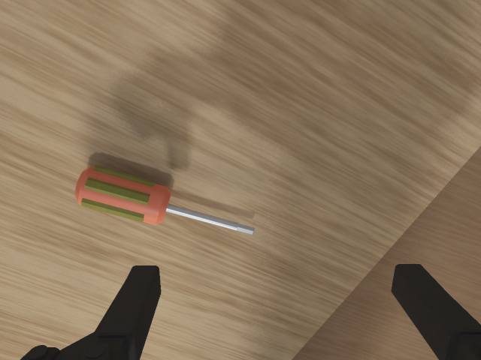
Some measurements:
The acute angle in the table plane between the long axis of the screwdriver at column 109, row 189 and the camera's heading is 67°.
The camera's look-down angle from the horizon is 65°.
